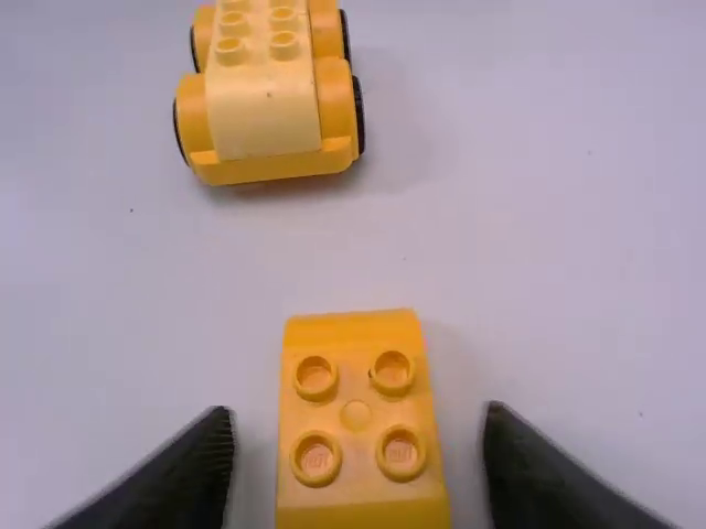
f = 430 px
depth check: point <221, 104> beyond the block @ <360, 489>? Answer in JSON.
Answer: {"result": true}
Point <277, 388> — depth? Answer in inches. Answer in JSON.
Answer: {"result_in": 4.4}
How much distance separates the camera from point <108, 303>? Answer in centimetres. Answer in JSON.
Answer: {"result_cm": 13.0}
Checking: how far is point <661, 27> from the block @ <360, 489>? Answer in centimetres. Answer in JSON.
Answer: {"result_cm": 24.3}
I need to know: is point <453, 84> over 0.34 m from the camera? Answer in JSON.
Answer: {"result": false}
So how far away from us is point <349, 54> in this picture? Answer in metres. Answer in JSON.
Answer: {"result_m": 0.177}
